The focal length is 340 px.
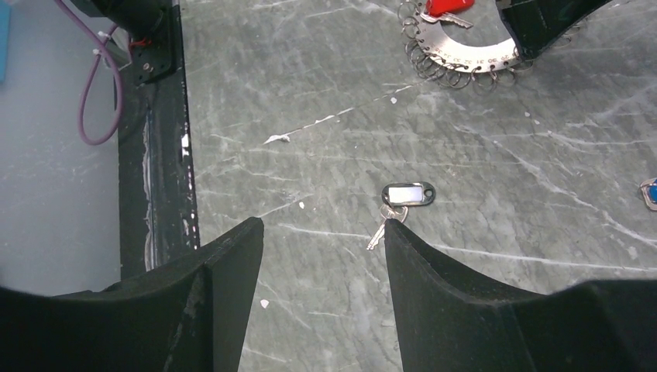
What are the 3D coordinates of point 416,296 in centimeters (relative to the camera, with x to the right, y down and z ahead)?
(2.2, 3.0, 9.1)

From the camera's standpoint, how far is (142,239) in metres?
0.412

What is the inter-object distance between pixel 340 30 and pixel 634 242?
0.339m

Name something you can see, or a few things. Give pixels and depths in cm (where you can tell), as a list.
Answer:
- red key [448, 7]
- blue key [649, 194]
- black-rimmed key [407, 194]: 31.3 cm

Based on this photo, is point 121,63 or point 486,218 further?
point 121,63

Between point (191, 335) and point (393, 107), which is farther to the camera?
point (393, 107)

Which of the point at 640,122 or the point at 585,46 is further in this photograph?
the point at 585,46

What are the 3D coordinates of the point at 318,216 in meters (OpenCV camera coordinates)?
(-0.017, 0.033, 0.343)

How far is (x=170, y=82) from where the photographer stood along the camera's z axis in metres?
0.466

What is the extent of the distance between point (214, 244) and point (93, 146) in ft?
1.633

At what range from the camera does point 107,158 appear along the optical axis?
1.547 ft

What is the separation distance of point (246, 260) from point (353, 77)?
28.7 cm

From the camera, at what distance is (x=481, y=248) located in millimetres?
283

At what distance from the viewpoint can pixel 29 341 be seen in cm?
4.1

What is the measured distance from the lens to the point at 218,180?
39.7cm

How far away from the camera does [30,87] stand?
1.929 ft

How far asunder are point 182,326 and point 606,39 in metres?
0.376

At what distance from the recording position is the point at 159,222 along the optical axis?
41.1 centimetres
